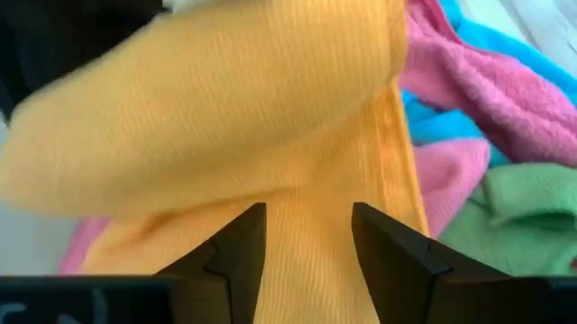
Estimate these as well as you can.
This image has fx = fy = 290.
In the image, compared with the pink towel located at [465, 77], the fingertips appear lower.
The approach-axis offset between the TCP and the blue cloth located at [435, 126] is 71 millimeters.
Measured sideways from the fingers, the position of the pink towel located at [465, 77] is 101 millimeters to the right.
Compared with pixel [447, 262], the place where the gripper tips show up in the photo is higher.
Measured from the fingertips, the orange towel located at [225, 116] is 48 millimeters away.
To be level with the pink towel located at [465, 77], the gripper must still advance 92 millimeters.
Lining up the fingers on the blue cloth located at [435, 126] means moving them 77 millimeters to the right and 17 millimeters up.
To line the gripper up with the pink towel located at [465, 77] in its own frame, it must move 43 millimeters up.
